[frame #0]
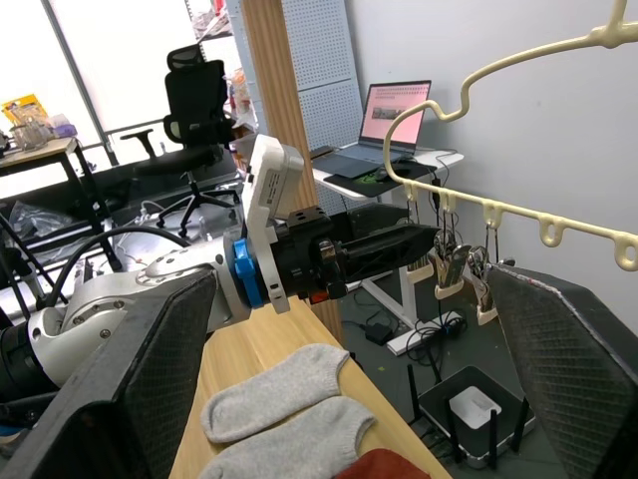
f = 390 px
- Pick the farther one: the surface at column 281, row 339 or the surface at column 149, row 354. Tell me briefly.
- I'd go with the surface at column 281, row 339.
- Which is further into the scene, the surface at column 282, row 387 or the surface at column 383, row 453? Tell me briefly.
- Farther: the surface at column 282, row 387
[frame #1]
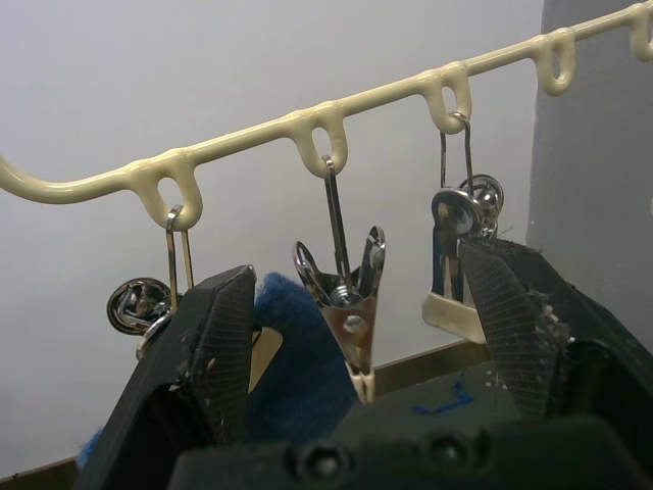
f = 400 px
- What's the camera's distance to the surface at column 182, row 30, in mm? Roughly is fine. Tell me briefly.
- The depth is 510 mm.
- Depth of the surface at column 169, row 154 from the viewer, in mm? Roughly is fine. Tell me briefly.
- Roughly 108 mm.
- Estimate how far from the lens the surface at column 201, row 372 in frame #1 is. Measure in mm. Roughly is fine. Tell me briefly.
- The depth is 68 mm.
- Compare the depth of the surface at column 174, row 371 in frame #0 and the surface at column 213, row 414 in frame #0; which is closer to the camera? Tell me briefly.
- It looks like the surface at column 174, row 371 in frame #0 is nearer.
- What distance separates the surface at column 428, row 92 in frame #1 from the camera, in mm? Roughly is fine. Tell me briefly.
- Depth: 156 mm.
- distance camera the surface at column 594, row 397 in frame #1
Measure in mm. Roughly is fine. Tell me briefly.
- The depth is 65 mm.
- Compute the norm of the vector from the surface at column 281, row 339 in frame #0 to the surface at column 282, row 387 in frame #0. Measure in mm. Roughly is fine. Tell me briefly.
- approx 92 mm
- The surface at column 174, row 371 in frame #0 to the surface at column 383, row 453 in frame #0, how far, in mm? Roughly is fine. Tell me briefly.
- I'd say 346 mm.
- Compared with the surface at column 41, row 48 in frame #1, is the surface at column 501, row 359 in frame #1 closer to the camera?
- yes
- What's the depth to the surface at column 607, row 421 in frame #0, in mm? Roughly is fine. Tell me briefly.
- Estimated at 63 mm.
